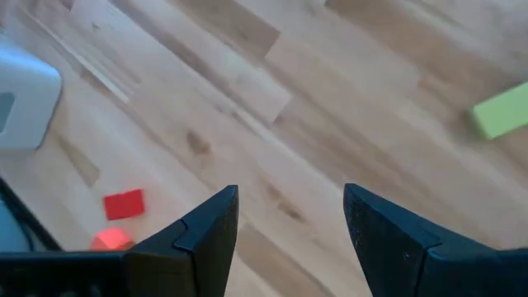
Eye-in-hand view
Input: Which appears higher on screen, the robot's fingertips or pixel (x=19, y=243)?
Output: the robot's fingertips
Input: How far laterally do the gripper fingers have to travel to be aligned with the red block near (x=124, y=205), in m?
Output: left: 0.188 m
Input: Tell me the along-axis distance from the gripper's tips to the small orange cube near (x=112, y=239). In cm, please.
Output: approx. 16.8 cm
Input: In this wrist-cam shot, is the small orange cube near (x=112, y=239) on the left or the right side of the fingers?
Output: left
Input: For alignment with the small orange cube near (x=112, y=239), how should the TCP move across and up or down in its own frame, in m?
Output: left: 0.201 m, then down: 0.161 m
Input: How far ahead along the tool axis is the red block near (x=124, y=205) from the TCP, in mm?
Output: approx. 184 mm
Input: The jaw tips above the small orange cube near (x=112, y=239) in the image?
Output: yes
